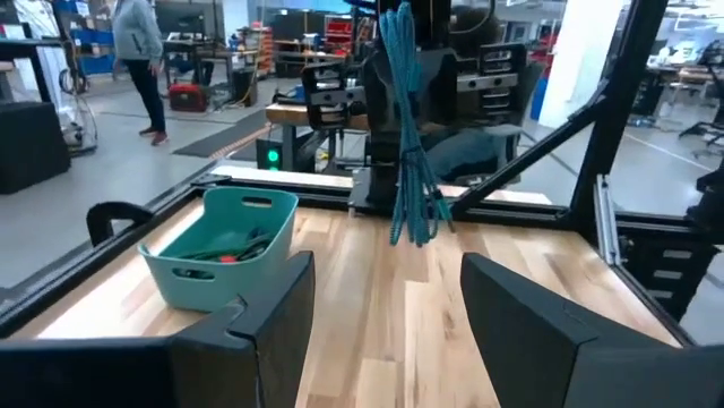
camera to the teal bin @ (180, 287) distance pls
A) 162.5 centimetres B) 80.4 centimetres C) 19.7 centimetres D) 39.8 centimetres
D
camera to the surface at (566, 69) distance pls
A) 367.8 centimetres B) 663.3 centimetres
A
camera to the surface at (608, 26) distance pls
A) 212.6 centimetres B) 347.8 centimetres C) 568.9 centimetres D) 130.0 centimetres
B
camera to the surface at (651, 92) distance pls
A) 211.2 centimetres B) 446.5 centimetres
B
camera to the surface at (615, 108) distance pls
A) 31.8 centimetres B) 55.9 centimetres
B
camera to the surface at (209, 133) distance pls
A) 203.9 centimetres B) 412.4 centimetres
B
